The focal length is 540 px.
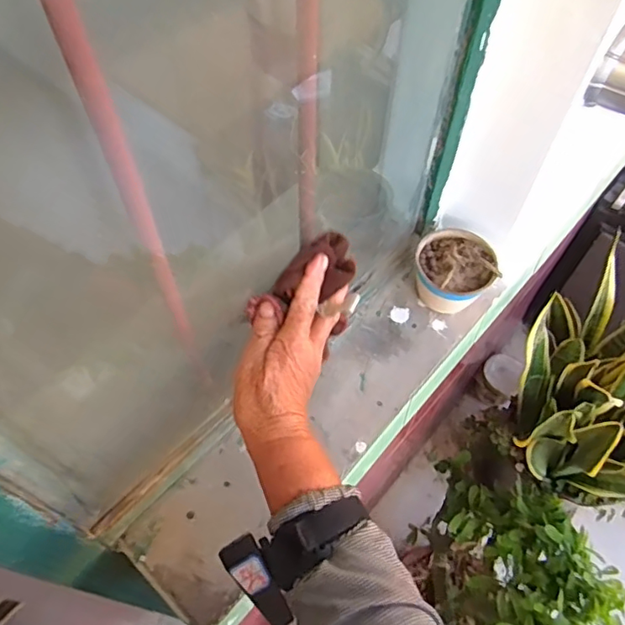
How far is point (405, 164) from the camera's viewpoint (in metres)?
0.60

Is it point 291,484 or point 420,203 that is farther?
point 420,203

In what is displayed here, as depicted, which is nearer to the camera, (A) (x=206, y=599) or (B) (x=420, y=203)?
(A) (x=206, y=599)

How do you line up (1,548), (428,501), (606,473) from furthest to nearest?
(428,501) → (606,473) → (1,548)

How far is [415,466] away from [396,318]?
102.4 centimetres

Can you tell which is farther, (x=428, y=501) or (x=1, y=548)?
(x=428, y=501)

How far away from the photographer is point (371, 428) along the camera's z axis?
1.877 ft

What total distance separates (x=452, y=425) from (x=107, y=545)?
1242 millimetres

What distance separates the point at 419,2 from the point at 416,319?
0.33 meters

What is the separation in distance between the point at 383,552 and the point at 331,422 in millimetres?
192

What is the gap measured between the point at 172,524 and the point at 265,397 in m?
0.18

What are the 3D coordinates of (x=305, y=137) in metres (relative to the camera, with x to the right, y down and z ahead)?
(-0.006, -0.136, 0.424)

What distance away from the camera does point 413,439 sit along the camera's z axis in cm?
156.9

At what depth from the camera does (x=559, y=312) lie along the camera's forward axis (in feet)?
3.73

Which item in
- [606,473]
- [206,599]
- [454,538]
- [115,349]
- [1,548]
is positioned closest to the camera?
[1,548]

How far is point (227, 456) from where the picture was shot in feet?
1.80

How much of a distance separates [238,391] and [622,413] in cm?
95.6

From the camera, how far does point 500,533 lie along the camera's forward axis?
1.08m

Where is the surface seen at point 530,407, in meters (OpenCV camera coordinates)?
(0.447, 0.194, 1.115)

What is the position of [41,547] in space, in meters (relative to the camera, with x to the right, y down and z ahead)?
(-0.211, 0.182, 0.423)

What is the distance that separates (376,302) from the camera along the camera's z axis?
652mm

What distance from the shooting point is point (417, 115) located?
0.55m

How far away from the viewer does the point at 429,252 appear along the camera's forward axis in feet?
2.04
